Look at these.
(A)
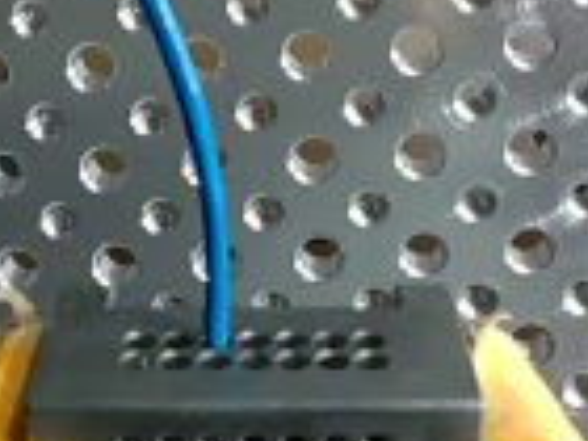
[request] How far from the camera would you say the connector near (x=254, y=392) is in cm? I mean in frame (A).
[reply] Roughly 11.7 cm from the viewpoint.
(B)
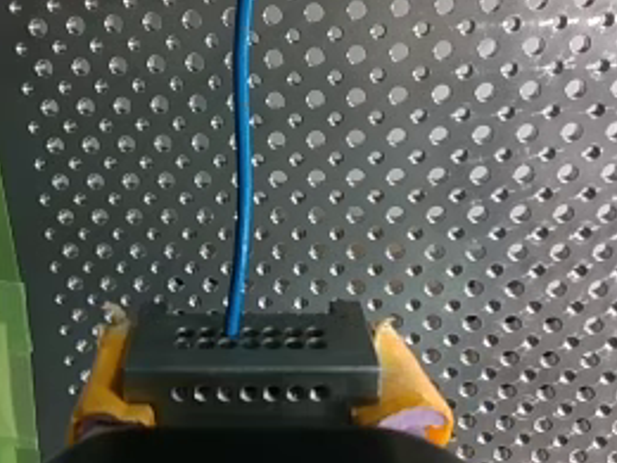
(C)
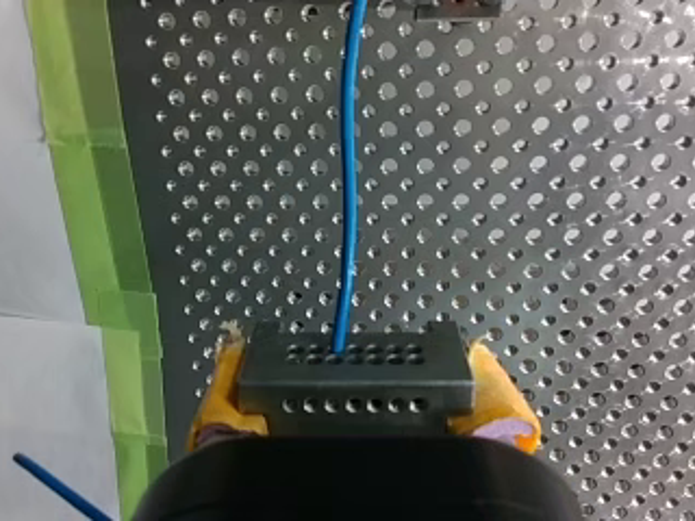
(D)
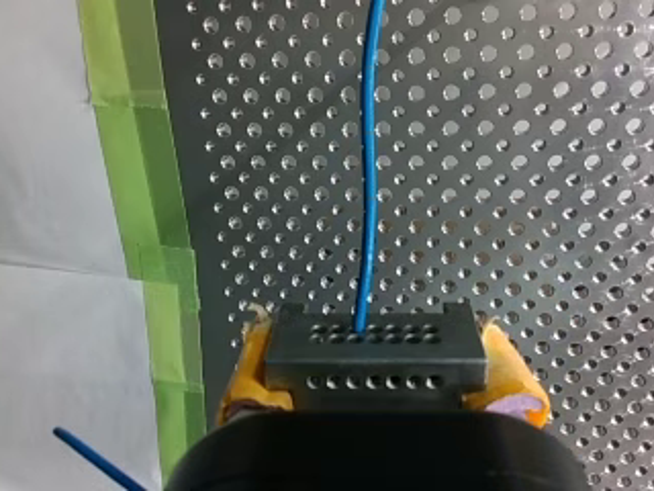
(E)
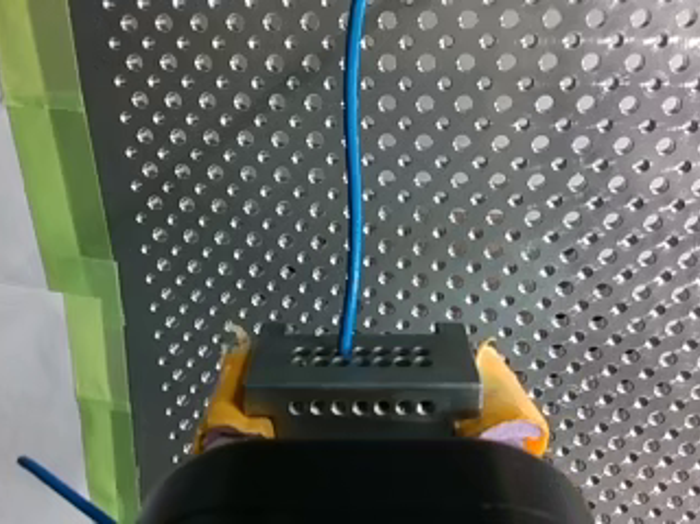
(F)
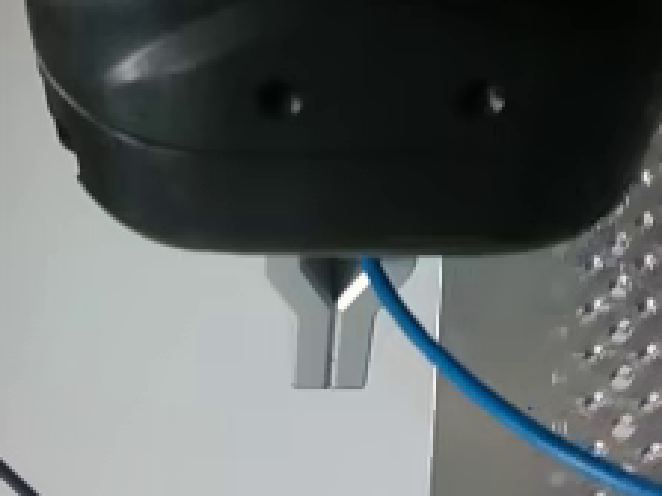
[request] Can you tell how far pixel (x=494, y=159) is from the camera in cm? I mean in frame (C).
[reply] Looks like 35.4 cm.
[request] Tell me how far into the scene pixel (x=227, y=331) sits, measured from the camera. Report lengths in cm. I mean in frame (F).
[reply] 42.9 cm, roughly.
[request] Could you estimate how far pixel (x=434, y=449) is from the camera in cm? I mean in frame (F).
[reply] It's roughly 36.7 cm from the lens.
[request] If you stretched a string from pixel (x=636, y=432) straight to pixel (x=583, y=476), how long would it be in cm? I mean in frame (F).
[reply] I'd say 2.7 cm.
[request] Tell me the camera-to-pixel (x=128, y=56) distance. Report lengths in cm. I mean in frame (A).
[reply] Maybe 23.1 cm.
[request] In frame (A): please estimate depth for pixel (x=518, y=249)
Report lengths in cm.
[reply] Roughly 24.7 cm.
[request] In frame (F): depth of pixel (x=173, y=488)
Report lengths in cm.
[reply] It's about 39.5 cm away.
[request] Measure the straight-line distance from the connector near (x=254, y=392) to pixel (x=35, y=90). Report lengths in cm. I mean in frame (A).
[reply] They're about 13.2 cm apart.
